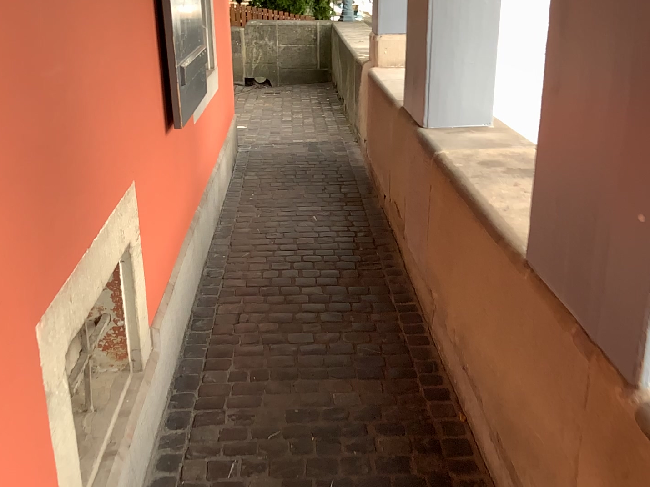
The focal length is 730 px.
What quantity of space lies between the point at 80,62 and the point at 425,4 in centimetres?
194

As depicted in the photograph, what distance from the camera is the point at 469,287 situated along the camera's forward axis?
2256 mm

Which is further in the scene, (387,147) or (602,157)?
(387,147)

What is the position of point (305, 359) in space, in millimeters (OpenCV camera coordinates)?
(-73, 436, 2732)

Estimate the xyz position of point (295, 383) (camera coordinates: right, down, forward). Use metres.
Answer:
(-0.10, 0.50, 2.57)

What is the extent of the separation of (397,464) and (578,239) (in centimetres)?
102

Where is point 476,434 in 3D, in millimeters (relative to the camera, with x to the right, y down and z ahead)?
(469, 592, 2254)

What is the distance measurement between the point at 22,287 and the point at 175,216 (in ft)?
5.59

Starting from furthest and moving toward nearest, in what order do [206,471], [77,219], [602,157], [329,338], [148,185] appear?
[329,338] > [148,185] > [206,471] > [77,219] > [602,157]

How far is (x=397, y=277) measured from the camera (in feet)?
11.4

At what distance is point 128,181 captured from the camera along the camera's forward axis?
6.85 feet

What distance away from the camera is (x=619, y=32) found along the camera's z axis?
122cm

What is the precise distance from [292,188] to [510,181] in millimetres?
2624

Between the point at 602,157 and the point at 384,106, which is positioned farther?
the point at 384,106

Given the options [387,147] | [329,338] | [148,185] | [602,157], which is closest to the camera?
[602,157]

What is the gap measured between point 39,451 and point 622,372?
104 cm

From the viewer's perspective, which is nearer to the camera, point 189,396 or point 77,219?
point 77,219

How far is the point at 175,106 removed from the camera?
9.80ft

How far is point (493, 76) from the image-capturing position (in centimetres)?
325

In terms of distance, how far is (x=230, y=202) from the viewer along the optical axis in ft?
15.1

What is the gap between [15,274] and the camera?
119 centimetres

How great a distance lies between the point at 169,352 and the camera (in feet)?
8.42

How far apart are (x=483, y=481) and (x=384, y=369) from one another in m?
0.67
